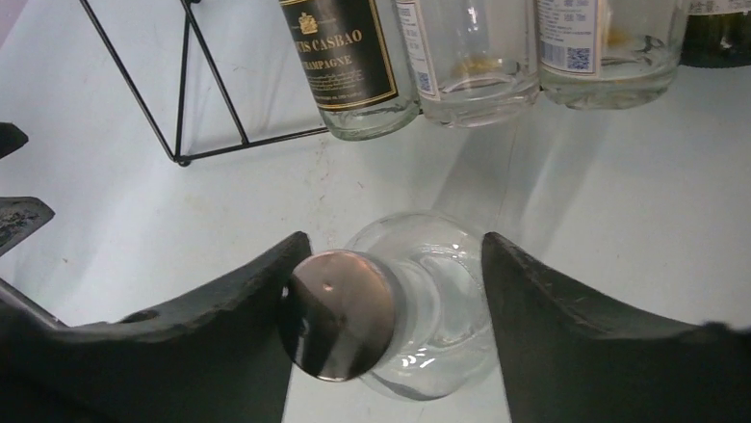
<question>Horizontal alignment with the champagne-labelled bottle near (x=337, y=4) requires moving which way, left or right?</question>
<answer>It's left for the champagne-labelled bottle near (x=337, y=4).</answer>
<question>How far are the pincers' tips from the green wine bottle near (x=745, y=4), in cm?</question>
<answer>I'd put it at 26.1 centimetres.</answer>
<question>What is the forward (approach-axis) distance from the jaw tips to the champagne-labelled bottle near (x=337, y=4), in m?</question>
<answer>About 0.177 metres, forward only.</answer>
